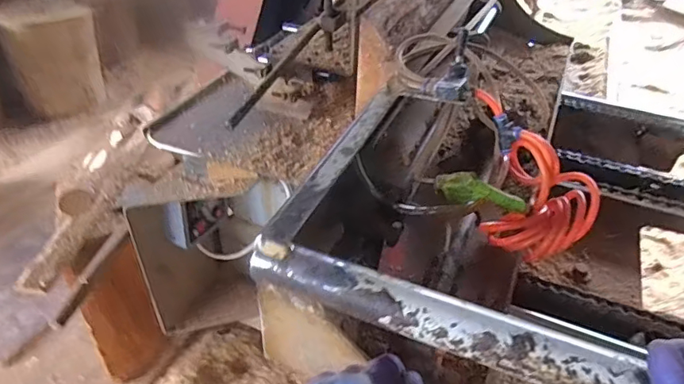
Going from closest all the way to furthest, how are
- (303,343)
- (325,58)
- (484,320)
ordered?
(484,320) < (303,343) < (325,58)

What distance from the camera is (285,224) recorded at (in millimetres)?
512

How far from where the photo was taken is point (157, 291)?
1.09 metres

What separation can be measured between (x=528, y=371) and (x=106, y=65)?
8.481ft

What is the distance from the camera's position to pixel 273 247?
0.50m

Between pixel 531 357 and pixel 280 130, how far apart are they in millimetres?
749

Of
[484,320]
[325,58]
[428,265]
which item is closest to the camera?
[484,320]

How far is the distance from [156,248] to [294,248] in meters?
0.65

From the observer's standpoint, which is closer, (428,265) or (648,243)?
(428,265)

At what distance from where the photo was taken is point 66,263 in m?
1.03

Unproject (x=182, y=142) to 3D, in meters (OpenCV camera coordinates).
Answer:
(-0.327, -0.101, 1.013)

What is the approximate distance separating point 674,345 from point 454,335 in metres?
0.17

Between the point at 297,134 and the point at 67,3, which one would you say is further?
the point at 67,3

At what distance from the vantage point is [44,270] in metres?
1.00

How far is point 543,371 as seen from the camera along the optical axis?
41.5 centimetres

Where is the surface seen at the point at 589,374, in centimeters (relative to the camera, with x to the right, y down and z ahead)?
(20.2, 14.9, 40.5)

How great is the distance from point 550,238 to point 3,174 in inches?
81.26

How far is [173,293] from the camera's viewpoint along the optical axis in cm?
112.7

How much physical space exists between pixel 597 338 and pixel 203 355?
1.11 metres

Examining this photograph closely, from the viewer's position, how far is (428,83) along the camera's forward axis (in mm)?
713

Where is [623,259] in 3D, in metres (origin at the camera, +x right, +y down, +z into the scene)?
(0.484, 0.115, 0.853)

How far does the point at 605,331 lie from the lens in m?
0.71

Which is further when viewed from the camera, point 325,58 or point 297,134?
point 325,58
